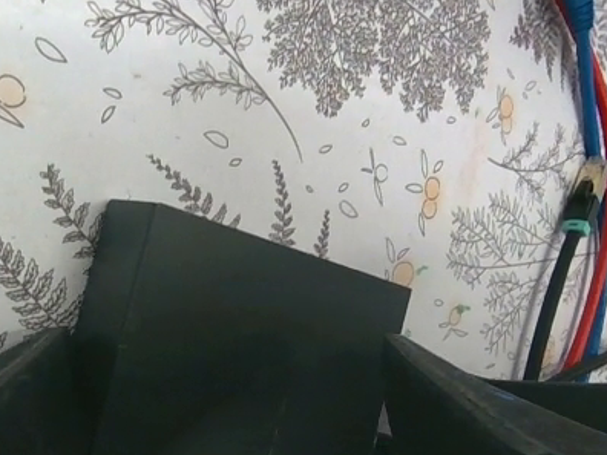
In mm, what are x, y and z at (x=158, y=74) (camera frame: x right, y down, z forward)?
(-38, -40, 159)

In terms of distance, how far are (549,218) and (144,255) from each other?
0.795 feet

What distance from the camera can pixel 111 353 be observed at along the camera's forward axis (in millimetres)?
127

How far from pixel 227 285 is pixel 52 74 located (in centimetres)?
6.5

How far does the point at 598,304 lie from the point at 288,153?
0.240 meters

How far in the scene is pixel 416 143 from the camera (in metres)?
0.236

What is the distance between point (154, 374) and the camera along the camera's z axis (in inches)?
5.18

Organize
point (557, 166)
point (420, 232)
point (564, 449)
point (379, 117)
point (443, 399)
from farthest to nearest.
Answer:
1. point (557, 166)
2. point (420, 232)
3. point (379, 117)
4. point (443, 399)
5. point (564, 449)

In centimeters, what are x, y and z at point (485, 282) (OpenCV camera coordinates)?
(8.0, 2.5, 27.8)

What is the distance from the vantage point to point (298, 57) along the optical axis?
19.2cm

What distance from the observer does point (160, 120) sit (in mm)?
160

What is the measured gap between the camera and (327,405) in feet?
0.564

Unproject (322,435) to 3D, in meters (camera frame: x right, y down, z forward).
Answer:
(0.006, 0.061, 0.172)

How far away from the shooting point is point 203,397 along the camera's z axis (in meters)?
0.142

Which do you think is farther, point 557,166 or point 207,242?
point 557,166

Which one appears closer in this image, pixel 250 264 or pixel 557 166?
pixel 250 264

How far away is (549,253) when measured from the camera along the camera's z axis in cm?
31.7

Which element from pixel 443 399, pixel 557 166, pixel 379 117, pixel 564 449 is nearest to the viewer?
pixel 564 449

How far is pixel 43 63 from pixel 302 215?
0.303 feet

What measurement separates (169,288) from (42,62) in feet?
0.201

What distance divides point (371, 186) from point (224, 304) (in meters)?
0.094

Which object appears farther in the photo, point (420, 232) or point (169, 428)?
point (420, 232)

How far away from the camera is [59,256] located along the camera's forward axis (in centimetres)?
14.3
